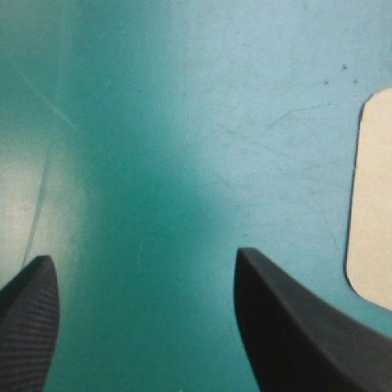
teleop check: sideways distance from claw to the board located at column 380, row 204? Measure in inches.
5.6 inches to the right
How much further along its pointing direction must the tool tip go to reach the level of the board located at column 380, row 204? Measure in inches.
~4.6 inches
